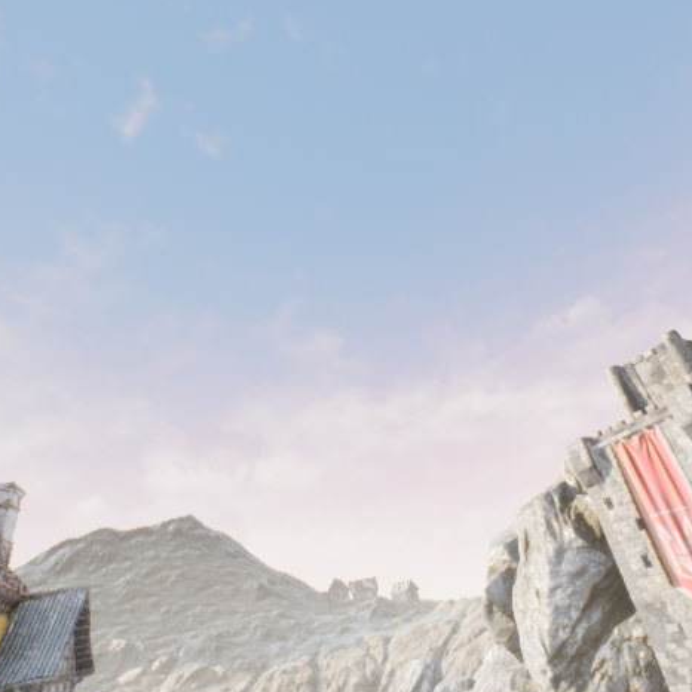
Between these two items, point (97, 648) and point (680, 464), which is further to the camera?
point (97, 648)

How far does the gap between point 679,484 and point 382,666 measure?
186 ft

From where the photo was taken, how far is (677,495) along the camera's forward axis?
25263 millimetres

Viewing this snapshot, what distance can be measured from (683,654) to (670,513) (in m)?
6.95

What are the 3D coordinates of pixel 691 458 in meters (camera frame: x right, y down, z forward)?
(18.51, 5.94, 24.95)

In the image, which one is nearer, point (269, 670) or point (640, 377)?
point (640, 377)

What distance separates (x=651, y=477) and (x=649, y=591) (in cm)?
625

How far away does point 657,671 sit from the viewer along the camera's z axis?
88.9ft

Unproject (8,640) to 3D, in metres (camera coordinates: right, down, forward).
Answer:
(-12.39, 10.83, 18.51)

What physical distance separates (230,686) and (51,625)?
201 ft

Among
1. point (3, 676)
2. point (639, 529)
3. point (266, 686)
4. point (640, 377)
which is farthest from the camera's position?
point (266, 686)

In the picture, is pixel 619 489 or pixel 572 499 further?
pixel 572 499

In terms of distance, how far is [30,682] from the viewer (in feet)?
55.9

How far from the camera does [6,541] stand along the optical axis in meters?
21.9

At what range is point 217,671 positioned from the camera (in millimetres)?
72667

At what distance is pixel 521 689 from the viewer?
35986 mm

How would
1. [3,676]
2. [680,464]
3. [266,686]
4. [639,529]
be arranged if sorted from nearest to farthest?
1. [3,676]
2. [680,464]
3. [639,529]
4. [266,686]

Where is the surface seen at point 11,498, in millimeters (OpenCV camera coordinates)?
(-15090, 6839, 22447)

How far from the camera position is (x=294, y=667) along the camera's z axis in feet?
224

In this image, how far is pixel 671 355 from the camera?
30767 mm

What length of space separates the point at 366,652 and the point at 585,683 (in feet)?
165

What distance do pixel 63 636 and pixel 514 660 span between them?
1382 inches

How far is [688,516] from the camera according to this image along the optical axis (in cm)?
2475
